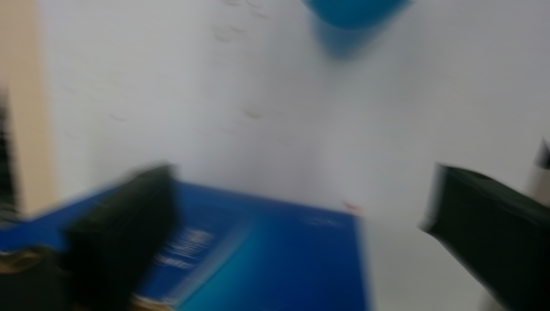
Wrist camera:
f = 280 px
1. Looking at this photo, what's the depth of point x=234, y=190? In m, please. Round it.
about 0.30 m
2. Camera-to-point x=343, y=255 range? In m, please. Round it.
about 0.21 m
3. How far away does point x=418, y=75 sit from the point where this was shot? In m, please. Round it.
about 0.24 m
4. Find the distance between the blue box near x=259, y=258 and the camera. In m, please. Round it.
about 0.19 m
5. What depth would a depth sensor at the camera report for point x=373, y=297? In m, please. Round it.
about 0.30 m
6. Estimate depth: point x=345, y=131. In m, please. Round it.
about 0.26 m
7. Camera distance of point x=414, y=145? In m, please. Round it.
about 0.25 m
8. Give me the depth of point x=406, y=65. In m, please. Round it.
about 0.24 m
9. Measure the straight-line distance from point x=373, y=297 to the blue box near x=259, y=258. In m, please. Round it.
about 0.18 m
